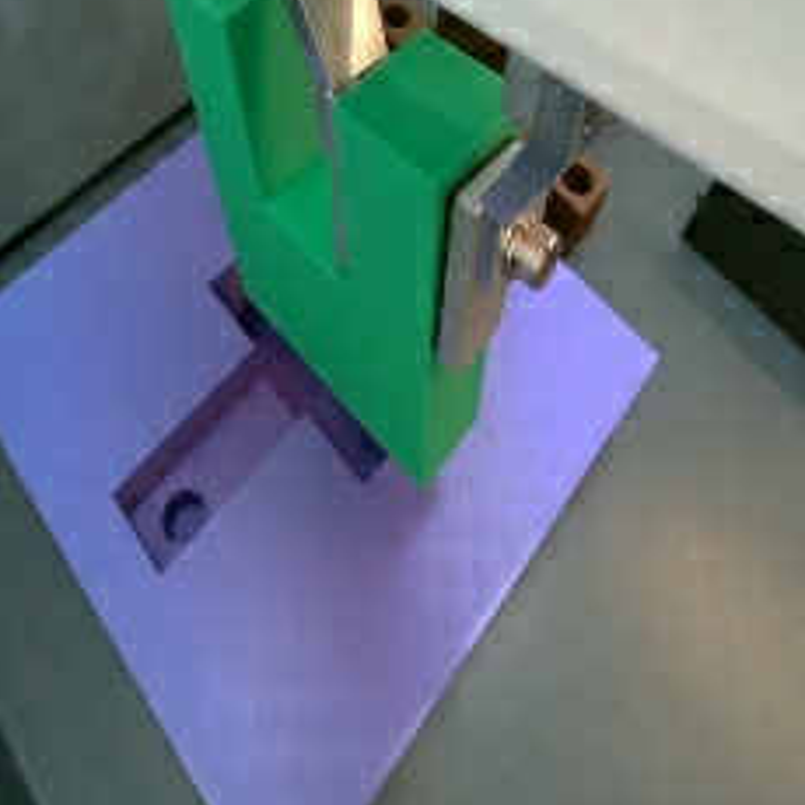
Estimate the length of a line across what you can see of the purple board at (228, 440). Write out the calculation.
Real span ≈ 23.9 cm
Endpoints: (3, 293), (492, 614)
Span in the image = √((492 − 3)² + (614 − 293)²) = 585 px
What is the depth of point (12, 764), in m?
0.229
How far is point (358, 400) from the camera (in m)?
0.188
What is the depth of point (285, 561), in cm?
21.3
